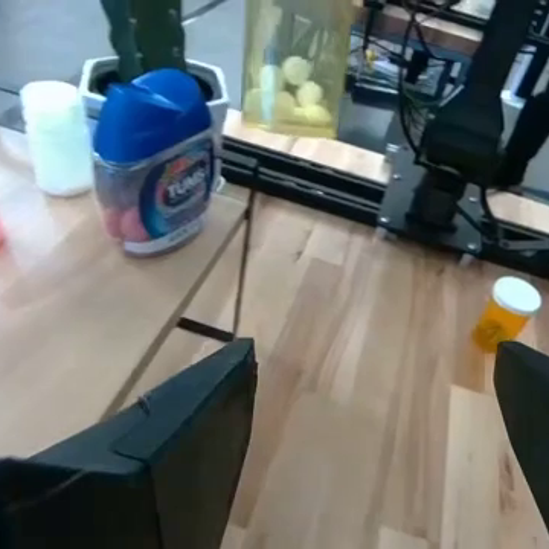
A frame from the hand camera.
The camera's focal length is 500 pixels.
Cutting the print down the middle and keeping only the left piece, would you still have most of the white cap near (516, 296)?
No.
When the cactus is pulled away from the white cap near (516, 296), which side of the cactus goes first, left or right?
Left.
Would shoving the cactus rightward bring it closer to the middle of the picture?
Yes.
